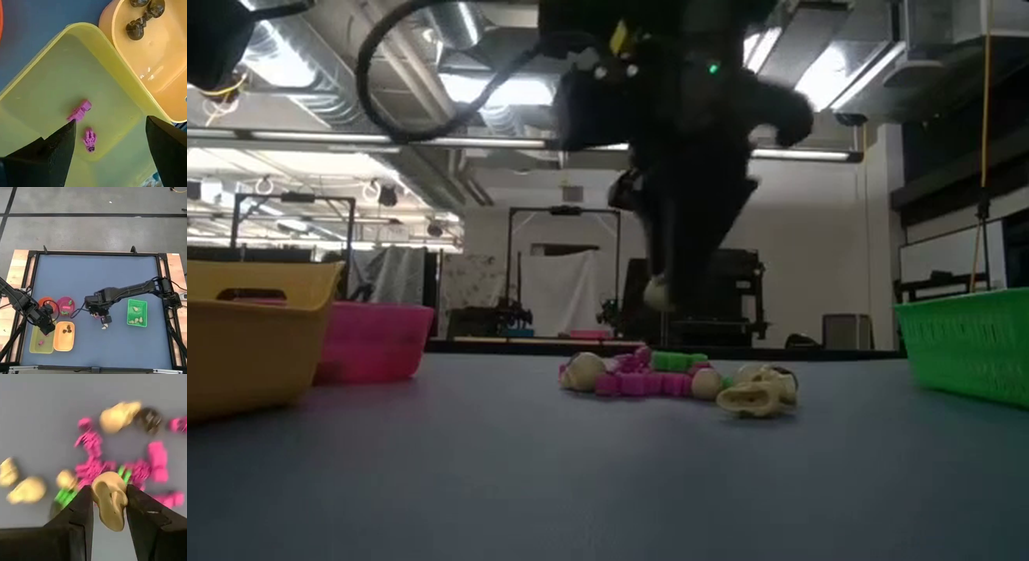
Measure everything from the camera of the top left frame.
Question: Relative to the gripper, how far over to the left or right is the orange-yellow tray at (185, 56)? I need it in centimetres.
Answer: right 11.5

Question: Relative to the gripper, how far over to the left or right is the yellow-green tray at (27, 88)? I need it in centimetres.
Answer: left 8.0

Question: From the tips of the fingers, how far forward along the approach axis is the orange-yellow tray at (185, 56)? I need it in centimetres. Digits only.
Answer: 13.5

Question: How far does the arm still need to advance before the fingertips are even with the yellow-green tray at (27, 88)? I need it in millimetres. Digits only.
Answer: 78

